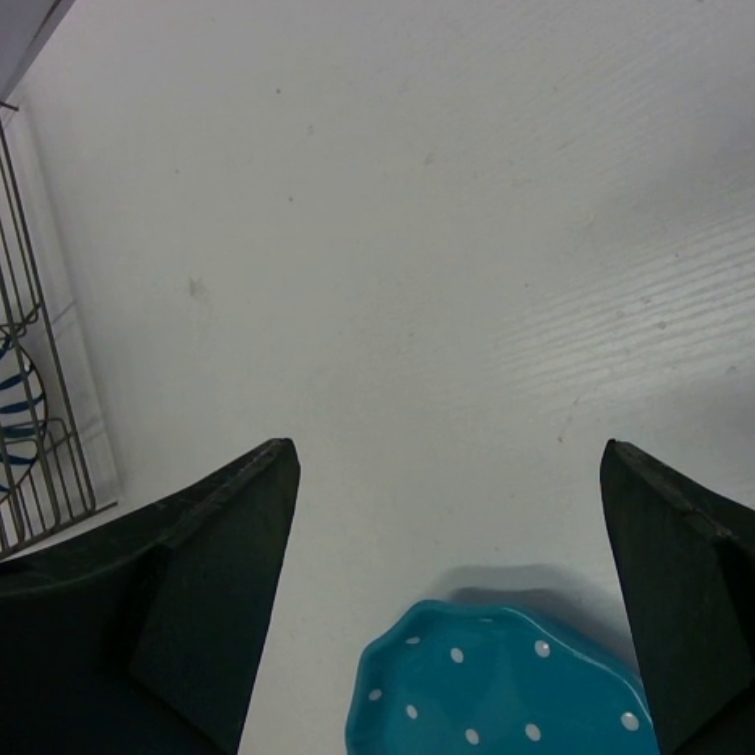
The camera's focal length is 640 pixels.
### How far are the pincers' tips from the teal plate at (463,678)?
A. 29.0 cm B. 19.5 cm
B.

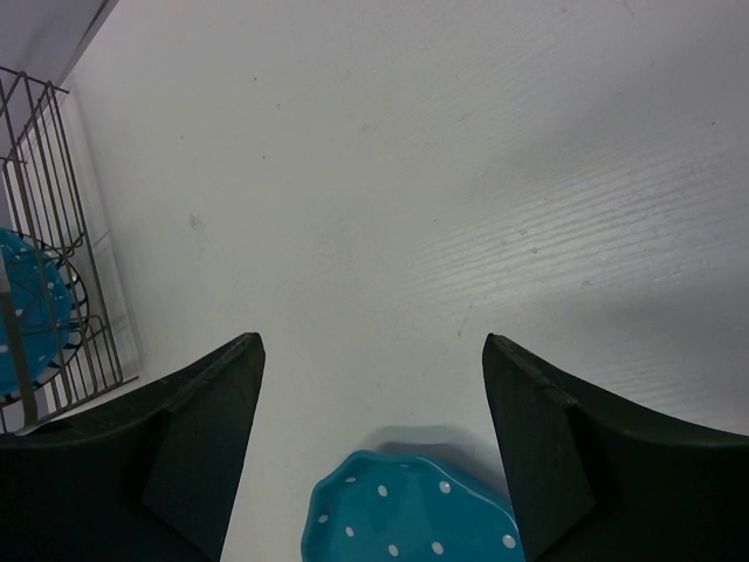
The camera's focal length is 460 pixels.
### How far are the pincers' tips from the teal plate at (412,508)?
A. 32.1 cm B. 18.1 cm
B.

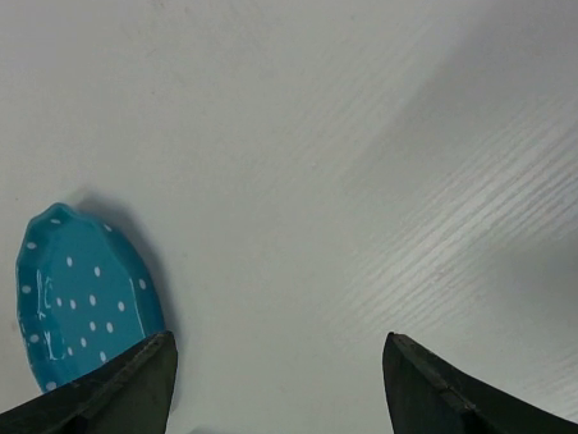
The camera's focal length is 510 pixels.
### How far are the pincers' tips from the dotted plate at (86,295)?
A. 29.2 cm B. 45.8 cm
A.

